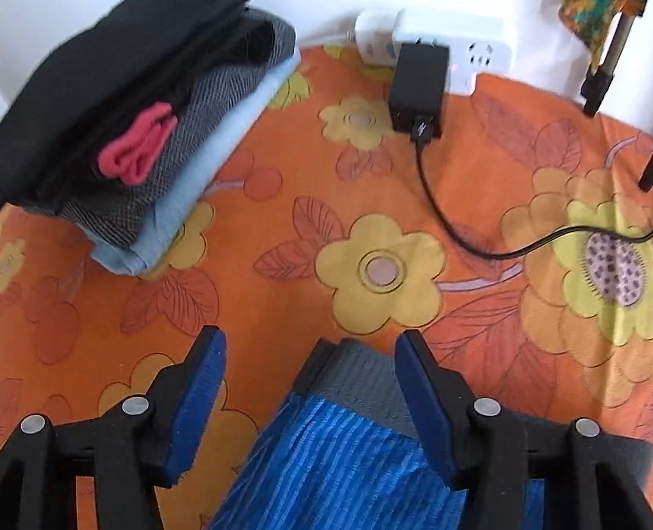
Out of the surface at [456, 388] and the surface at [261, 39], which one is the farther away?
Answer: surface at [261, 39]
Measure how much further back the surface at [406, 136] is relative to the surface at [488, 202]. Give it in millimetres. Digits only.
Answer: 37
Give me the depth of the surface at [569, 430]. Give it in millimetres. Digits only.
Answer: 67
